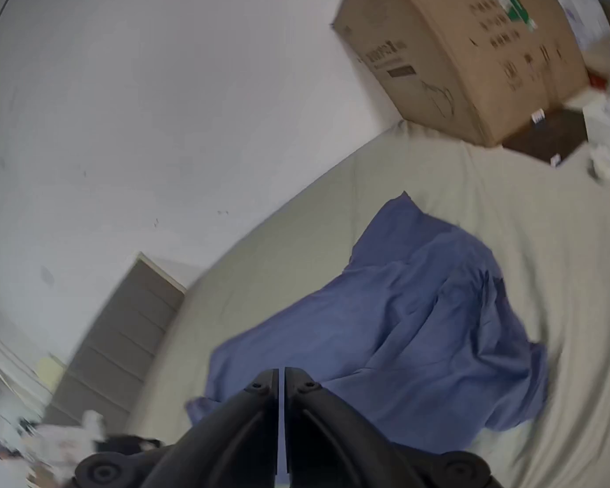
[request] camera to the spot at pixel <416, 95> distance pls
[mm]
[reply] 649 millimetres.
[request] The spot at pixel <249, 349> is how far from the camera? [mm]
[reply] 512 millimetres.
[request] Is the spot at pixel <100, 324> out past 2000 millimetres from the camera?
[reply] No.
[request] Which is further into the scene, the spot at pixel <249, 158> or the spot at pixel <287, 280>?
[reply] The spot at pixel <249, 158>.
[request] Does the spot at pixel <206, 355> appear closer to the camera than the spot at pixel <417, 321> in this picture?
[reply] No.
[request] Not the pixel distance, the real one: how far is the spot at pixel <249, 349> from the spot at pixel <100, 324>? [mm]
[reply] 884 millimetres.
